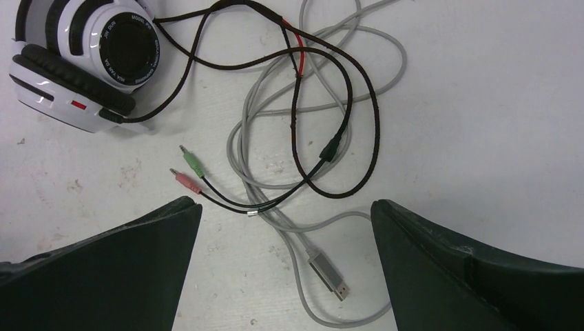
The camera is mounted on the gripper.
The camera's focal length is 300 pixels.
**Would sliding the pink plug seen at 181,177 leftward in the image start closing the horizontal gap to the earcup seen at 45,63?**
Yes

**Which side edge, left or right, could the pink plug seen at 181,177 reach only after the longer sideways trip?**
Right

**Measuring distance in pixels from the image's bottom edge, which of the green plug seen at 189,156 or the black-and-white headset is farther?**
The black-and-white headset

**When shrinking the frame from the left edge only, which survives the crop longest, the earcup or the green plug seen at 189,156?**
The green plug

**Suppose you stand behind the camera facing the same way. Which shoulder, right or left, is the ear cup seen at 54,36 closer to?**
Left

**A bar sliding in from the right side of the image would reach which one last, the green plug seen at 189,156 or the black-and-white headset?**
The black-and-white headset

